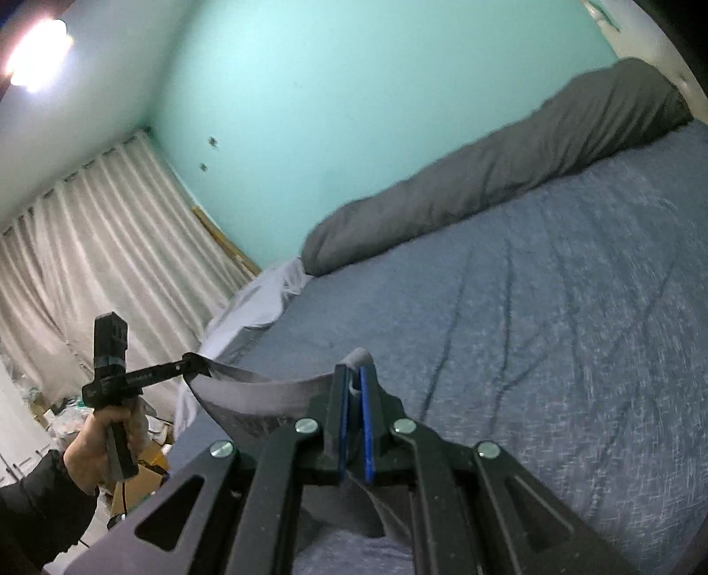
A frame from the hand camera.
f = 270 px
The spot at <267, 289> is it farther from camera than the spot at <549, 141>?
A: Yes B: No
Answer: A
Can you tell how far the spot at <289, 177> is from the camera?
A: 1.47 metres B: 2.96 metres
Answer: A
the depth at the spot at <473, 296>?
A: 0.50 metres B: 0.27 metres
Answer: A
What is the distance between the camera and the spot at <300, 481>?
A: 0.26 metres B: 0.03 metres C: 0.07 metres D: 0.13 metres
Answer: C
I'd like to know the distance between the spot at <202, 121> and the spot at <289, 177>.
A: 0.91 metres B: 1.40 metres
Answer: A
